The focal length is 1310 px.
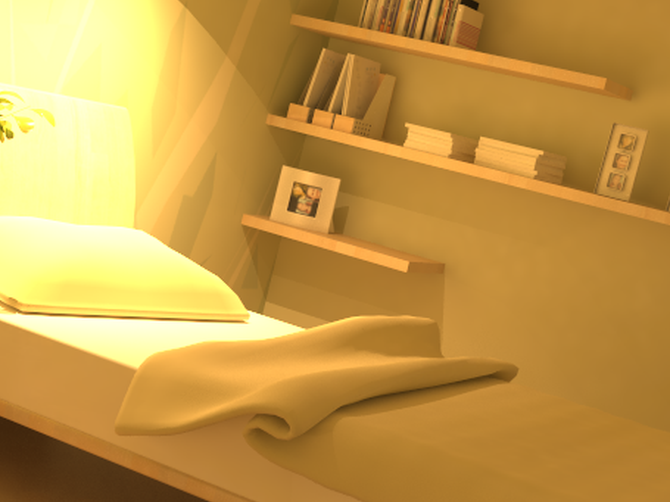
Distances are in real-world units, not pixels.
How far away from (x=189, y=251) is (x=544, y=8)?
1.61 meters

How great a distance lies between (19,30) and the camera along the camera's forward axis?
3958 millimetres

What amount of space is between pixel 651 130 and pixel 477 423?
1999 millimetres

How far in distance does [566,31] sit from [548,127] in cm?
37

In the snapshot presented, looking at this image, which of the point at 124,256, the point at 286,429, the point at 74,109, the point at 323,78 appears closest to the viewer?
the point at 286,429

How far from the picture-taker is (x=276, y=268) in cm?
543

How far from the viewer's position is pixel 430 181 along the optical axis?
5.08 meters

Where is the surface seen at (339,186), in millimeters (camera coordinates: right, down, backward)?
(18, -252, -5103)

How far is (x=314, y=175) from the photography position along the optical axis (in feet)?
16.7

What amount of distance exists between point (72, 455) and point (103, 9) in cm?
144

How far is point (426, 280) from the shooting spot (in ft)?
16.7

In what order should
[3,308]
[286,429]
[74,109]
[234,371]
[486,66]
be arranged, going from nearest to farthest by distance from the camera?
[286,429] < [234,371] < [3,308] < [74,109] < [486,66]

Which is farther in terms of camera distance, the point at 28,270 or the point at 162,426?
the point at 28,270

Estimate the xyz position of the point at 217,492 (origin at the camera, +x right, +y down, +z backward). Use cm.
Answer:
(-24, 51, -286)

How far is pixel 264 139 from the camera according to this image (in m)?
5.14

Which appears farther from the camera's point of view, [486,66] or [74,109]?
[486,66]

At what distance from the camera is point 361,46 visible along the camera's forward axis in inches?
207

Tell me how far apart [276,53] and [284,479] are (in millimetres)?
2588

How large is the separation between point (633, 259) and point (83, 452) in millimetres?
2067

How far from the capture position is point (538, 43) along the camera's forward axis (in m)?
4.86

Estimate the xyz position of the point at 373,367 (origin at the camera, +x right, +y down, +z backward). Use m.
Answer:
(0.09, 0.26, -3.01)

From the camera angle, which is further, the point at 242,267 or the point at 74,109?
the point at 242,267

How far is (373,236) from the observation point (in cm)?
520
